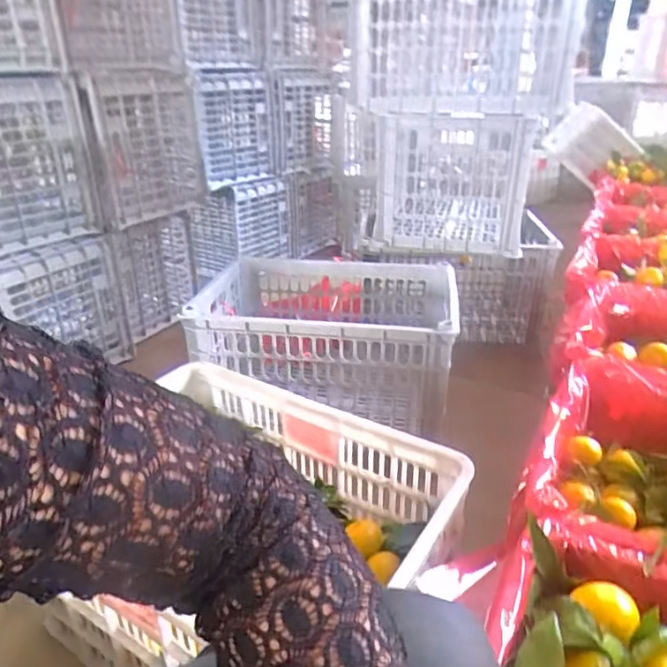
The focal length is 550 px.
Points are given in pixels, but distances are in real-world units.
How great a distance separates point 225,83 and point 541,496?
1.858m

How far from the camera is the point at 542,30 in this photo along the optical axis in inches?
53.51

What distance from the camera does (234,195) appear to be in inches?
78.28

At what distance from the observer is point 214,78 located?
1.937 meters

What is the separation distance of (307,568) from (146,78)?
4.820 feet

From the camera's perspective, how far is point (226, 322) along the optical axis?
102.2 centimetres

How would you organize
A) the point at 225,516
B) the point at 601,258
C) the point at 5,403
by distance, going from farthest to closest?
the point at 601,258 > the point at 225,516 > the point at 5,403

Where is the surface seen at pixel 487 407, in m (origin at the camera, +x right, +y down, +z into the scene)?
(0.360, 0.172, 1.288)

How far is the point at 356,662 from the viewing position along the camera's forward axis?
0.225 metres

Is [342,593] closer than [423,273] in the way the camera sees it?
Yes

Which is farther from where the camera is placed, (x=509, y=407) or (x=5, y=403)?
(x=509, y=407)

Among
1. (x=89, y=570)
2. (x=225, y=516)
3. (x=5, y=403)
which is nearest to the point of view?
(x=5, y=403)

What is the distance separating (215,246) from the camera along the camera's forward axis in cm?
213.4

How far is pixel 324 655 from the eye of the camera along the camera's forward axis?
22.3 cm

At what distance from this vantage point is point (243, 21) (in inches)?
84.91

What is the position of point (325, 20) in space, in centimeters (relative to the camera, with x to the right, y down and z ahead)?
(-3.8, -143.2, 252.0)

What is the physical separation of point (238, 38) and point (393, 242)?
1.213 m

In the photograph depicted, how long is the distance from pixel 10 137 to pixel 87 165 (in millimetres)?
171

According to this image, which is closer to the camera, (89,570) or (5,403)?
(5,403)

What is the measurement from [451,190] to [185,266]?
849mm

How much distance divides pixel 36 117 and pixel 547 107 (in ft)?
4.152

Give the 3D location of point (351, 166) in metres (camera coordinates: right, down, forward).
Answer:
(0.079, -0.730, 2.402)

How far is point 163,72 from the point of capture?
140.3 cm
